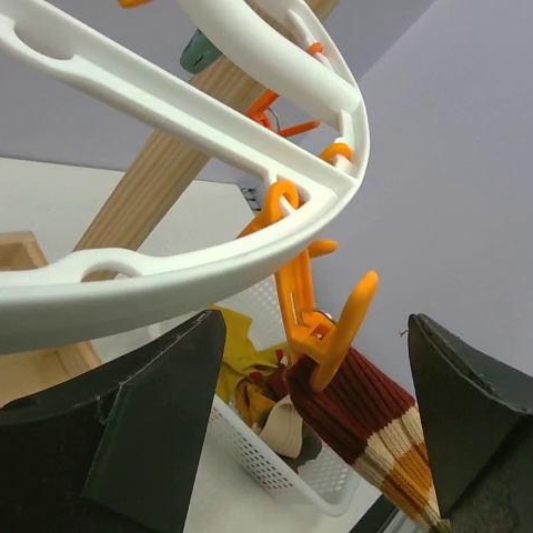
**Should the hand be moved left or right to match up with the striped sock located at 364,415?**
Right.

